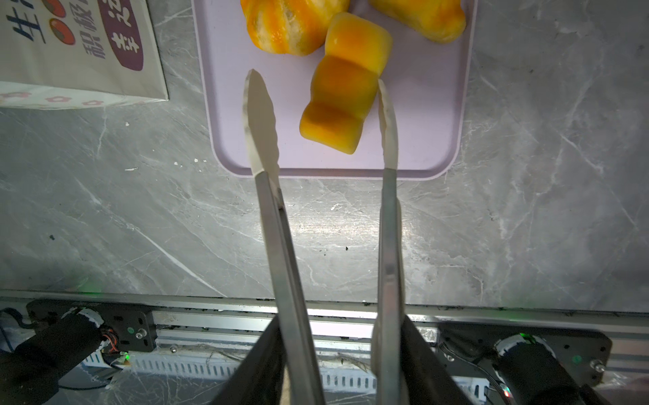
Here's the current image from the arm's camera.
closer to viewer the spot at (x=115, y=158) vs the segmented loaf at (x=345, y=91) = segmented loaf at (x=345, y=91)
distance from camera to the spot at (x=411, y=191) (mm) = 262
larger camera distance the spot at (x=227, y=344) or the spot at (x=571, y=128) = spot at (x=227, y=344)
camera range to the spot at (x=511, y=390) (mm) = 250
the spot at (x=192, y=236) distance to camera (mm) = 303
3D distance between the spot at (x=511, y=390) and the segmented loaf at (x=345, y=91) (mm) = 340
